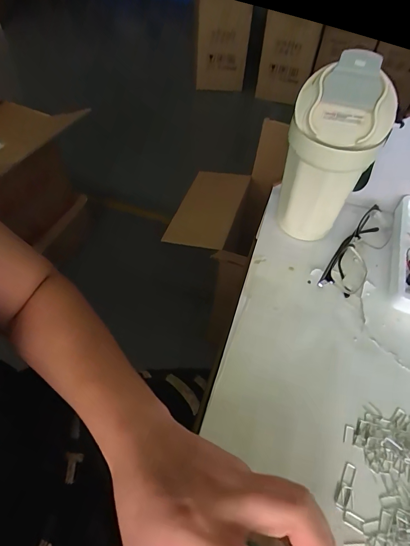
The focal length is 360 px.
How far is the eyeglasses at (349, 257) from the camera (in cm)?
41.7
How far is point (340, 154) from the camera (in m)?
0.338
